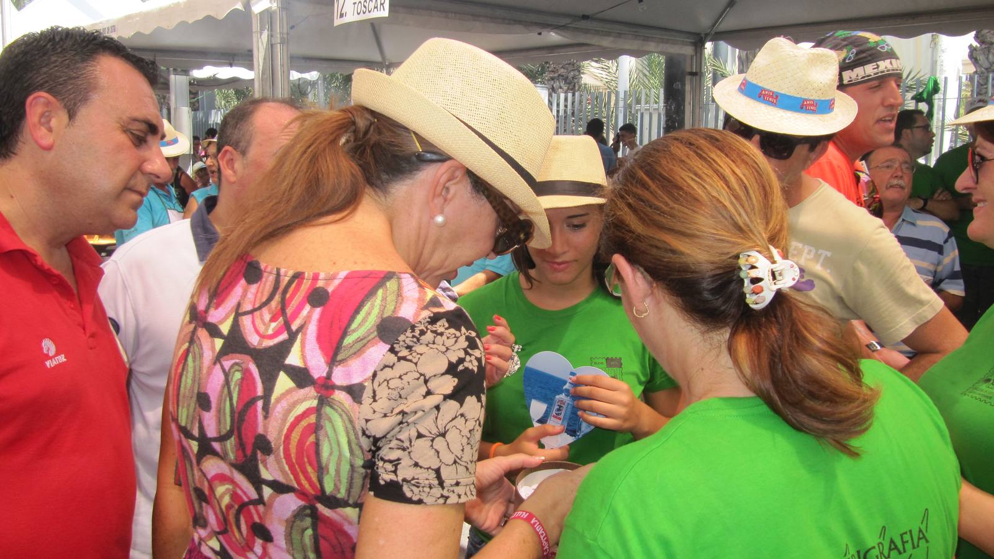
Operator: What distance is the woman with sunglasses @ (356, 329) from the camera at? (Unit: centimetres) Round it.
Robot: Somewhere near 84 cm.
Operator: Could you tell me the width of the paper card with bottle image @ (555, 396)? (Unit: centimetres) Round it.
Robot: The paper card with bottle image @ (555, 396): about 15 cm.
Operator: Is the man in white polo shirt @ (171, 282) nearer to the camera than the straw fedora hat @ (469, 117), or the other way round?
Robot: The straw fedora hat is nearer the lens.
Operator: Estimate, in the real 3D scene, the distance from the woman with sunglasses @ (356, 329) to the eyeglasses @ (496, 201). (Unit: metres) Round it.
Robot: That's roughly 0.25 m.
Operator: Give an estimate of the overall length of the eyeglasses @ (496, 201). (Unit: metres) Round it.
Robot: I'd guess 0.18 m.
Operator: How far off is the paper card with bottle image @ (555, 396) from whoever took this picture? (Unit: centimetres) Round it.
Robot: That's 143 cm.
